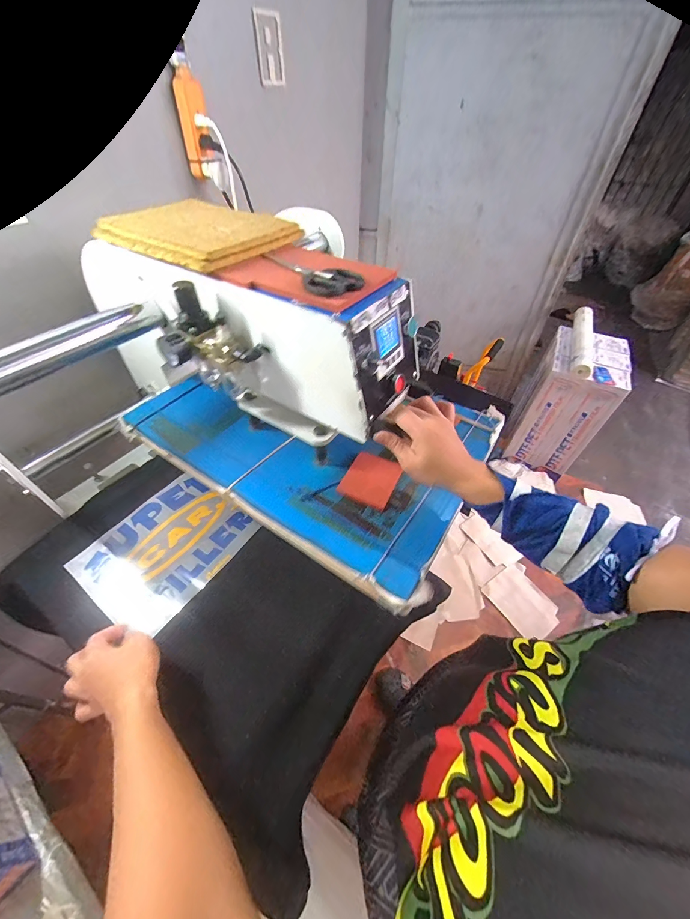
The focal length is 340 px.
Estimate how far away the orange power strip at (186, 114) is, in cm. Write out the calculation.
Edges: (182, 65), (203, 181)
True span ≈ 26.6 cm
Span in pixels = √((203 − 182)² + (181 − 65)²) = 118 px
Distance = focal length × true span ÷ span in pixels = 340 × 26.6 ÷ 118 = 76.6 cm
